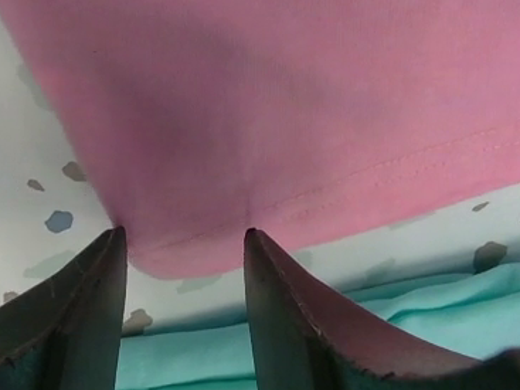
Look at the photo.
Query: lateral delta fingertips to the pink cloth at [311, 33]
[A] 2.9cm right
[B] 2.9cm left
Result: [A] 2.9cm right
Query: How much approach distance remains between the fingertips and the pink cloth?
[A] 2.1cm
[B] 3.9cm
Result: [A] 2.1cm
